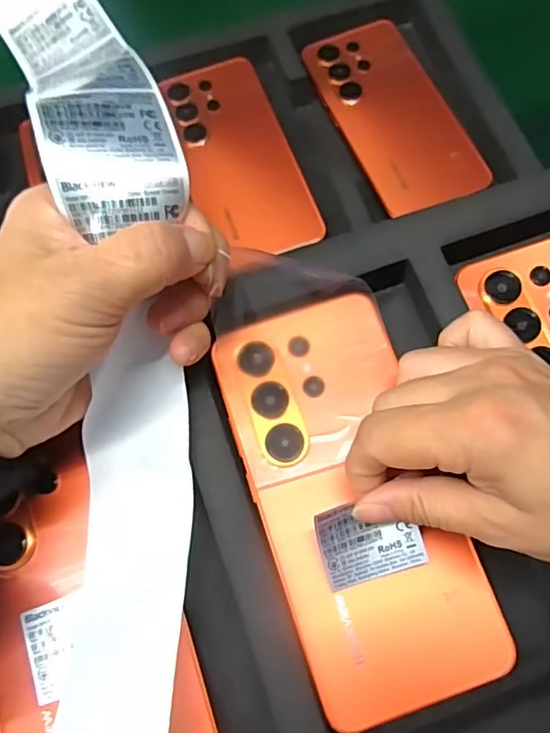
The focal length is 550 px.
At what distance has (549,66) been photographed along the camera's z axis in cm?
174.6

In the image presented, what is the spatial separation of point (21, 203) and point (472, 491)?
0.587 feet

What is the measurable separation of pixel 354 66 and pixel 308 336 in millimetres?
282

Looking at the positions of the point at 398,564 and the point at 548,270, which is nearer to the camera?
the point at 398,564

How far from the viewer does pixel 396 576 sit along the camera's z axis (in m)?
0.21

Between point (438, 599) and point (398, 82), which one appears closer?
point (438, 599)

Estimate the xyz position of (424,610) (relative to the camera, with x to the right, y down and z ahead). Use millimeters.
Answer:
(60, 97, 202)

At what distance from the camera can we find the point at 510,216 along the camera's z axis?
0.822 ft

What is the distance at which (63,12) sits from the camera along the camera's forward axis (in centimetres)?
27.9

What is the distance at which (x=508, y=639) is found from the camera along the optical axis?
192mm

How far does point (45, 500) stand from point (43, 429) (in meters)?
0.04

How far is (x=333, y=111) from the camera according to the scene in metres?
0.42

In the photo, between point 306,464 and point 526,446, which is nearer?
point 526,446

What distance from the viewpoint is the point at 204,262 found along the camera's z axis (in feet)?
0.66

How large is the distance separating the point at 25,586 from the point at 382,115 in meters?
0.37

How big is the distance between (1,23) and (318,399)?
22.1 cm

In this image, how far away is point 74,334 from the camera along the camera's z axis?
179 millimetres

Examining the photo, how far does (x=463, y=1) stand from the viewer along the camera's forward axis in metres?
1.80

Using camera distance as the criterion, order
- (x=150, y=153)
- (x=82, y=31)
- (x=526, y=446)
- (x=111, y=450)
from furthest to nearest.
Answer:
(x=82, y=31) > (x=111, y=450) > (x=150, y=153) > (x=526, y=446)

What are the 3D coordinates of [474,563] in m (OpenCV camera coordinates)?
(0.080, 0.079, 0.205)

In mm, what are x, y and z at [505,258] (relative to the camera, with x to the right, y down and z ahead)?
(108, -48, 253)

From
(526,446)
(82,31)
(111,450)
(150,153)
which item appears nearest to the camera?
(526,446)

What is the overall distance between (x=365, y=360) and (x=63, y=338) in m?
0.12
